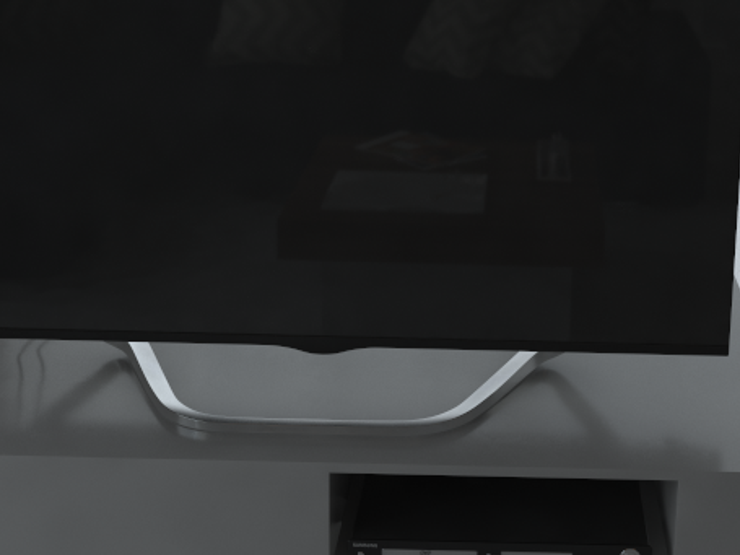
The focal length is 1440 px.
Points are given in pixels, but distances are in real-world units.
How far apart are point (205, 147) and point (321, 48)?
9.0 inches

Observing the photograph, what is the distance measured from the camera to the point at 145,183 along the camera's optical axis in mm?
2164

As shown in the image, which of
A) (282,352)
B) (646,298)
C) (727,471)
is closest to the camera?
(727,471)

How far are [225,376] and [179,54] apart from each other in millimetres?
534

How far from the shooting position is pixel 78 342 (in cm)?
247

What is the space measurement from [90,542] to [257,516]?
239 millimetres

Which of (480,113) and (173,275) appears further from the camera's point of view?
(173,275)

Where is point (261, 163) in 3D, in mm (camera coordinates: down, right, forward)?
(-168, -159, 2136)

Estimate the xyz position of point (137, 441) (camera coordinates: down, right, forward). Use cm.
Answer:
(23, -32, 213)

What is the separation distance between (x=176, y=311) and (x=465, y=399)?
18.0 inches

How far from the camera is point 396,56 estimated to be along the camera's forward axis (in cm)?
206

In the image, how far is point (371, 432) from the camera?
6.99 ft

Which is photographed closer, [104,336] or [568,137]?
[568,137]

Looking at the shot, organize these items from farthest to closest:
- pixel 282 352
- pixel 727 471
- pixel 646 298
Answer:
pixel 282 352, pixel 646 298, pixel 727 471

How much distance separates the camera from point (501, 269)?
2.16m

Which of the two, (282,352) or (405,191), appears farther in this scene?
(282,352)

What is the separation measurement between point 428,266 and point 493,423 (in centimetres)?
25

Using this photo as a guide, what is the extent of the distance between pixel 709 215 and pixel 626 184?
0.13m

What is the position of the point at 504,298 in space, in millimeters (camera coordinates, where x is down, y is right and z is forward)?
(32, 202, 2170)

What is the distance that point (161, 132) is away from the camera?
2.13 metres

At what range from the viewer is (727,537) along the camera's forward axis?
80.4 inches

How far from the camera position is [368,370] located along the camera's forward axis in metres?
2.35

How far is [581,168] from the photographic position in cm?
209
